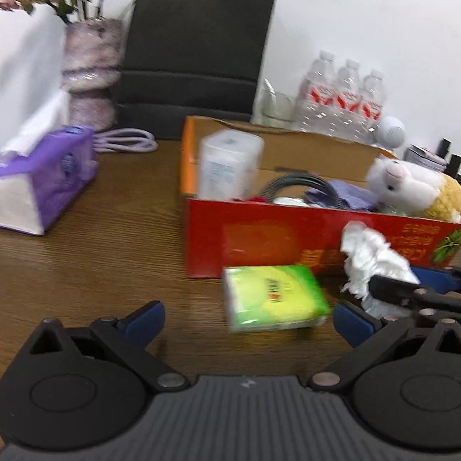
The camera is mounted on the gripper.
Prompt: Let me know the length of the green tissue pack at (x=263, y=296).
Response: 0.069 m.

Prompt: Which sits closer to the camera, the green tissue pack at (x=263, y=296) or the purple tissue pack at (x=64, y=153), in this frame?
Response: The green tissue pack.

Prompt: Report the depth value at the red cardboard box at (x=224, y=232).
Response: 0.173 m.

